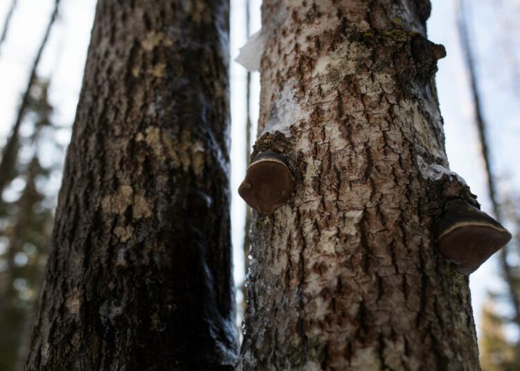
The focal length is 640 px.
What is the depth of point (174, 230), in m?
1.26
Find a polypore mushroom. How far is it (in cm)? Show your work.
Pixel: (469, 236)
Edge pixels: (446, 206), (489, 256)
Apparent size = √((489 - 446)² + (256 - 206)²) = 66 px
Physical size ≈ 9.5 cm
Distance from the camera = focal length · physical size / apparent size = 640 · 9.5 / 66 = 92.1 cm
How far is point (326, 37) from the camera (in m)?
1.12
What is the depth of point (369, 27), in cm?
111.5
